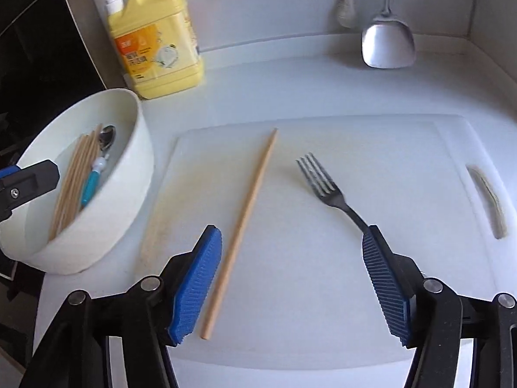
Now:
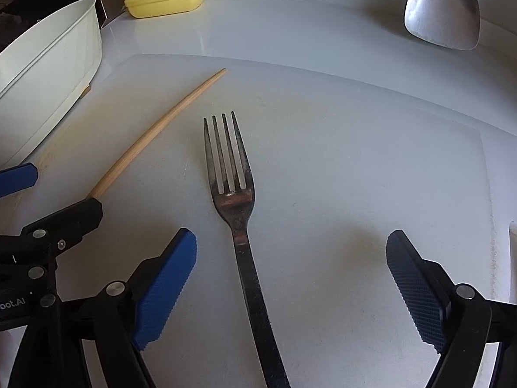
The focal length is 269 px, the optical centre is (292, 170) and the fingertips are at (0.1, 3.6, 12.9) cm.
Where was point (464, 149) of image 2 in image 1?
[428, 137]
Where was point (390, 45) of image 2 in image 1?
[355, 79]
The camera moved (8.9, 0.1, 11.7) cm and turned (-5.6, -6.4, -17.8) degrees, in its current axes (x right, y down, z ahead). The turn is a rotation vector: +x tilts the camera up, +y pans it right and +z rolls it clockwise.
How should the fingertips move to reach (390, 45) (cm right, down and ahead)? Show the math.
In image 1: (355, 79)
Lens distortion: too large to triangulate
Depth ≈ 25.3 cm
Right of the camera ≈ 10.5 cm
Down from the camera ≈ -13.4 cm
From the fingertips = (right, down, depth) - fingertips = (10.5, -13.4, 25.3) - (0.1, 3.6, 12.9) = (10.4, -17.0, 12.4) cm
Would closing now pinch that exact spot? no
